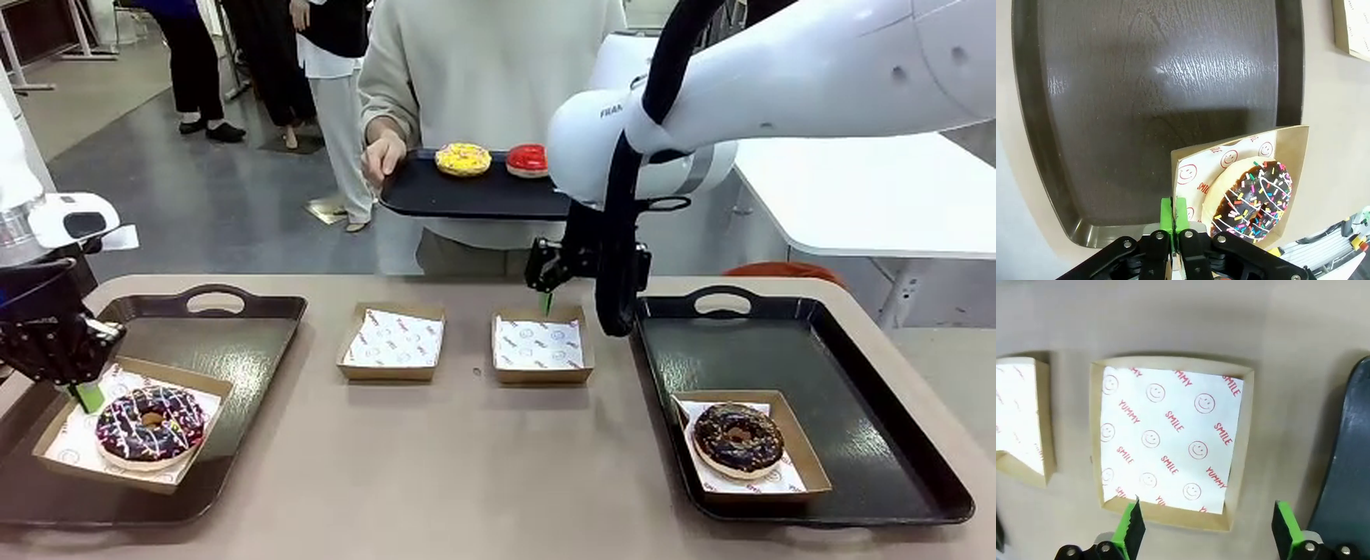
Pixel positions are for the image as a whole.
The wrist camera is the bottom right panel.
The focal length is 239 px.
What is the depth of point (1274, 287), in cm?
16.4
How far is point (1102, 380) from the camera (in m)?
0.195
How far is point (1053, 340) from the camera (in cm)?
20.3
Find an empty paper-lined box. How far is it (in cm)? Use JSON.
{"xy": [1169, 442], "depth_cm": 21.6}
